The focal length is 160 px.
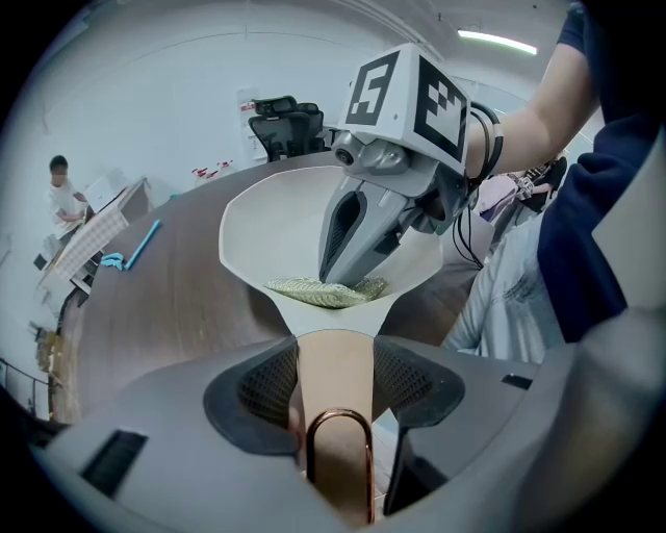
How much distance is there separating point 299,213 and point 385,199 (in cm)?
24.0

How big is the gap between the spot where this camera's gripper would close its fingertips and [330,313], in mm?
20

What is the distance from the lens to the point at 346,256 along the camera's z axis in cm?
12.8

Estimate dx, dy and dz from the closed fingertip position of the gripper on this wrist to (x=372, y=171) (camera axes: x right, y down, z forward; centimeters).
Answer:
(2.0, -12.4, 0.0)

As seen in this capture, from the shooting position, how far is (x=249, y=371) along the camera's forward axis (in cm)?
4.8

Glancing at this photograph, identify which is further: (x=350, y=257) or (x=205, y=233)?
(x=205, y=233)

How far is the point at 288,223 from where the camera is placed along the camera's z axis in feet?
0.984

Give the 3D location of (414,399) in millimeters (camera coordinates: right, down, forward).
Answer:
(35, 61, 52)

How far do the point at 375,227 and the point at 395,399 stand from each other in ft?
0.354

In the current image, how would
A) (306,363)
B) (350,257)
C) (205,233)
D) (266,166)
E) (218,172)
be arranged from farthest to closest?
1. (218,172)
2. (266,166)
3. (205,233)
4. (350,257)
5. (306,363)

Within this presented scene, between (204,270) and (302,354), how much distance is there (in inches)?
10.59

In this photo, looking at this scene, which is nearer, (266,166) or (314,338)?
(314,338)

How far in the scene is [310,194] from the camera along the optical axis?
12.24 inches

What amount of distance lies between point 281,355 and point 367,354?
5.5 cm

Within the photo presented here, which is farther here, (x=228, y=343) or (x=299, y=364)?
(x=228, y=343)

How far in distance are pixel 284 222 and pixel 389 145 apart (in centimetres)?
24.5

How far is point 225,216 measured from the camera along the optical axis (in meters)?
0.184

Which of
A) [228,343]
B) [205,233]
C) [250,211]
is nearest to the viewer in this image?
[228,343]

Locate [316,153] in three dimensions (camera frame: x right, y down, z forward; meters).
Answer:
(-0.092, -0.538, 0.684)

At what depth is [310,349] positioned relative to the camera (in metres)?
0.093

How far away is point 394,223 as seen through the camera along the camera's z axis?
111 mm

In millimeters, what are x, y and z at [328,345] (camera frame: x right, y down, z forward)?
(-5, 54, 95)

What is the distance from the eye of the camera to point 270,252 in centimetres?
24.9

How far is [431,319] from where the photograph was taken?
0.211 metres

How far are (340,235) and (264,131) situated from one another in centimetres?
160.6

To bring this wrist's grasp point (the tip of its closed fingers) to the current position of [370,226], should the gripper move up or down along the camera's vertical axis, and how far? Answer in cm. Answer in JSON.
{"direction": "up", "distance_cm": 8.0}

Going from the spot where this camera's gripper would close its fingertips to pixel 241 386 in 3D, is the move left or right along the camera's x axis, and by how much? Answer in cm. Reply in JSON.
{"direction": "left", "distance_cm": 4.2}
